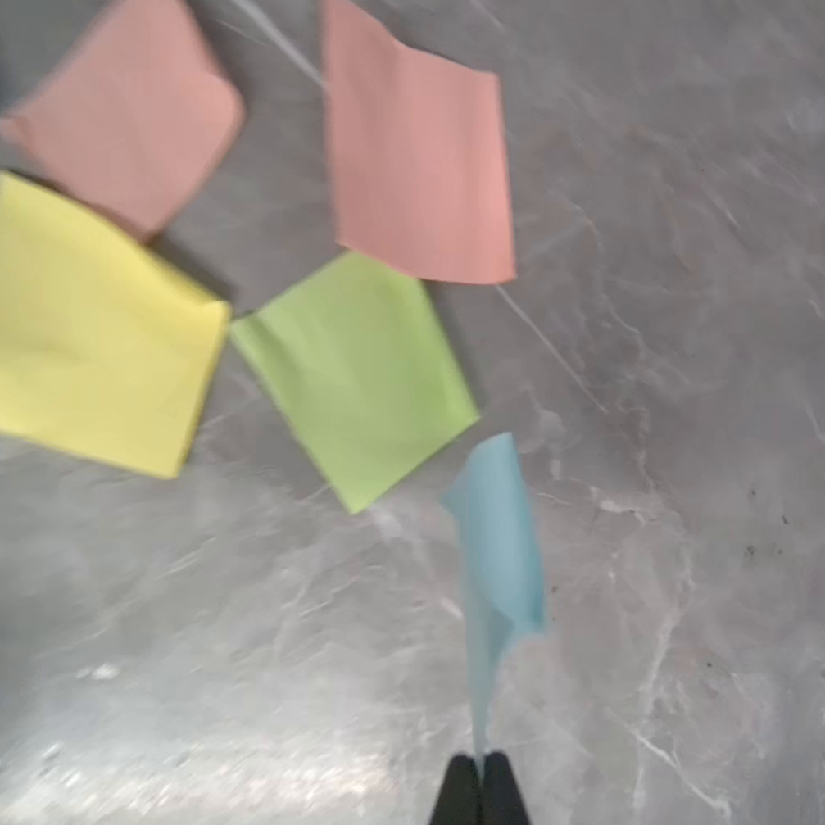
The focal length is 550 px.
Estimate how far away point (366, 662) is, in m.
0.206
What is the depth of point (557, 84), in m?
0.220
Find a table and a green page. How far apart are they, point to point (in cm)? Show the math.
Table: pixel (760, 587), depth ~ 24.6 cm
Green page: pixel (359, 374), depth ~ 20.1 cm
Difference in the image plane ~ 18.8 cm
Depth difference = 24.6 - 20.1 = 4.5 cm
Distance = sqrt(difference in the image plane**2 + depth difference**2) = sqrt(18.8**2 + 4.5**2) = 19.3 cm
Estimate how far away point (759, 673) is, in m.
0.246
